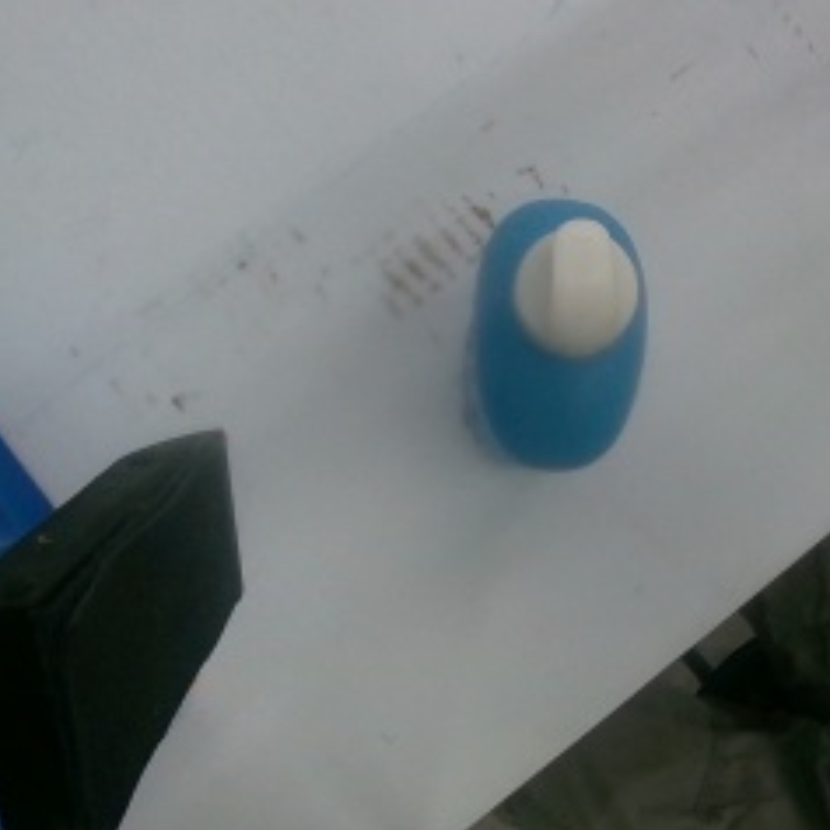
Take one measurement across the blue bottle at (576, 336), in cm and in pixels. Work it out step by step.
True span ≈ 4.8 cm
Edges: (475, 327), (643, 342)
Span in pixels = sqrt((643 - 475)^2 + (342 - 327)^2) = 169 px
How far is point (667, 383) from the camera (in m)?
0.39
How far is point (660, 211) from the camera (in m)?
0.40
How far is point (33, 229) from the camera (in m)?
0.38
